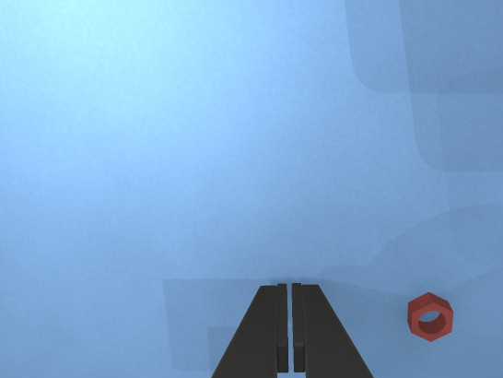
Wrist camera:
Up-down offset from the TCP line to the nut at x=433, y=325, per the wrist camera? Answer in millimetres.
8 mm down
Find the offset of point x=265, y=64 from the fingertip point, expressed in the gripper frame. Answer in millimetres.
4 mm to the left; 52 mm up; 6 mm forward
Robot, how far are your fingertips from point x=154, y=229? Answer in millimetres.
35 mm
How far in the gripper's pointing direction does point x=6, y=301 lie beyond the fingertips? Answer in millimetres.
6 mm
